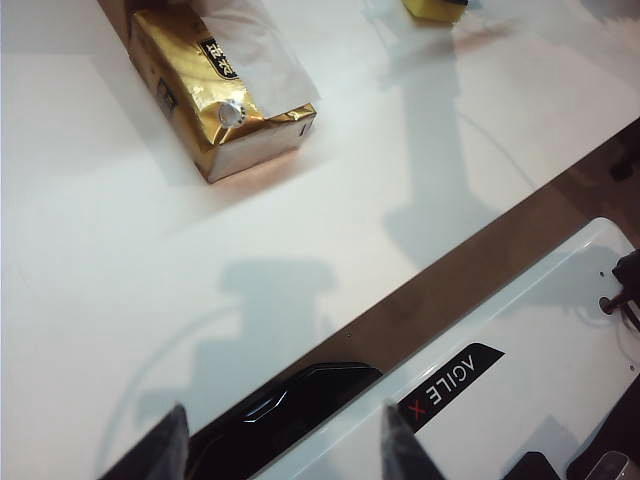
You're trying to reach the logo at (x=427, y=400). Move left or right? To line up with the logo at (x=427, y=400), the gripper must shift right.
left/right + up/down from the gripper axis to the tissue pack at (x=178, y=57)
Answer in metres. The sideways and vertical offset from the gripper's axis to the tissue pack at (x=178, y=57) is 0.111 metres left and 0.032 metres up.
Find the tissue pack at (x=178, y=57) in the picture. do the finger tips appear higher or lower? The finger tips are lower in the picture.
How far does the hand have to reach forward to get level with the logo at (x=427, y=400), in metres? Looking down the gripper's axis, the fingertips are behind the logo at (x=427, y=400) by 0.213 metres.
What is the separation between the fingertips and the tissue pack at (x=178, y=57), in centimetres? Distance from the claw tips to the tissue pack at (x=178, y=57) is estimated at 33.5 centimetres.
